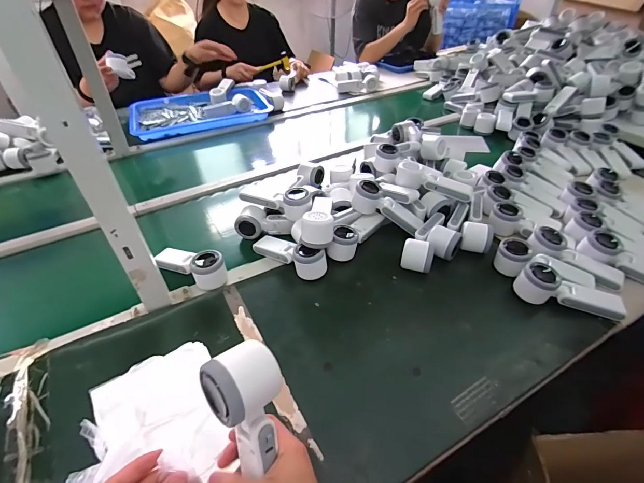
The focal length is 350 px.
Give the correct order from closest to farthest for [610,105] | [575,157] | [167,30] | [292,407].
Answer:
1. [292,407]
2. [575,157]
3. [610,105]
4. [167,30]

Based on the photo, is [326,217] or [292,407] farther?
[326,217]

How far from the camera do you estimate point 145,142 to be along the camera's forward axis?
113.6 centimetres

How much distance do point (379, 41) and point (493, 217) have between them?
129.8 centimetres

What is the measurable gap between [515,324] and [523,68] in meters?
1.007

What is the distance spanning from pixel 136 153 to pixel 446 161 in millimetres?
909

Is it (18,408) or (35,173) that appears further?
(35,173)

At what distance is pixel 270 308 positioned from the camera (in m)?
0.616

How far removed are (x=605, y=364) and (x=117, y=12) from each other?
83.29 inches

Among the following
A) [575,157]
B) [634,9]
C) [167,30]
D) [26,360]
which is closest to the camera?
[26,360]

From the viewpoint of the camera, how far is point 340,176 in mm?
867

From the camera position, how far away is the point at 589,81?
41.13 inches

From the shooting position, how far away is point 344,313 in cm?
60.0

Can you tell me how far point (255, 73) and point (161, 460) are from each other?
1.563 meters

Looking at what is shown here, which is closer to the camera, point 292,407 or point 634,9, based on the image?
point 292,407

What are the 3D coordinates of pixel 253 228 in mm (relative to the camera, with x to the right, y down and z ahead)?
(-145, -28, 749)

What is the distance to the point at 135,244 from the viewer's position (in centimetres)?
52.3

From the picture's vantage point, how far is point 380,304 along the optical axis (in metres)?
0.608

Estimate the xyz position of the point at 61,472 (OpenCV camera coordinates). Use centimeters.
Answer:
(-31.2, 27.6, 42.3)

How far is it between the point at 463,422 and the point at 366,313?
8.15 inches

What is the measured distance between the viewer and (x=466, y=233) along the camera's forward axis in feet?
2.285

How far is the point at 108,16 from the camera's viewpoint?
1.388 meters

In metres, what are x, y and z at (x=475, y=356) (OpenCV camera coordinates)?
(0.230, 0.173, 0.530)
